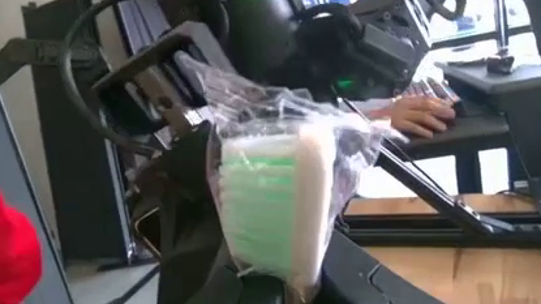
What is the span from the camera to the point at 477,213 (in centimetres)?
58.3

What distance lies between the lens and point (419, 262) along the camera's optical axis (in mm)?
544

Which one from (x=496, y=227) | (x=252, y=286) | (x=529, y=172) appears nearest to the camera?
(x=252, y=286)

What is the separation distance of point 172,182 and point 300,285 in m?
0.106

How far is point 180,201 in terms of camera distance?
0.553 feet

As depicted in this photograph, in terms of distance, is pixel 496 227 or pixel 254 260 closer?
pixel 254 260

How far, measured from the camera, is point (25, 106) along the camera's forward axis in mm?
2019

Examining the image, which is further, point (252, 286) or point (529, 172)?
point (529, 172)

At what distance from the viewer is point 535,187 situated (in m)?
0.644

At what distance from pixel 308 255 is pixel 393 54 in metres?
0.224

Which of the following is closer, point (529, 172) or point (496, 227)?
point (496, 227)

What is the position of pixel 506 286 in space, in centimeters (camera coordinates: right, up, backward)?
(26.1, -14.9, -47.4)

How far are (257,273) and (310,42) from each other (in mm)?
207

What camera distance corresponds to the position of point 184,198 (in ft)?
0.553

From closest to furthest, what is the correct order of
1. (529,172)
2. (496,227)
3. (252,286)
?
(252,286) < (496,227) < (529,172)

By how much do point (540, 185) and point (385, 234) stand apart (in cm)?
25.5

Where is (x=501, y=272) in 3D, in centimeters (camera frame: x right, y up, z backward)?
(26.8, -14.0, -49.9)

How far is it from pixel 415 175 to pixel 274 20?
39.8 centimetres

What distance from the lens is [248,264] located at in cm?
7.2

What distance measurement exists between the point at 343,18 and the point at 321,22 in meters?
0.013

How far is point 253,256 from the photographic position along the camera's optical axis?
0.075m

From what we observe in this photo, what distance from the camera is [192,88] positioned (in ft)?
0.580

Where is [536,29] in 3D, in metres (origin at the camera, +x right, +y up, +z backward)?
(0.271, 0.125, -0.440)
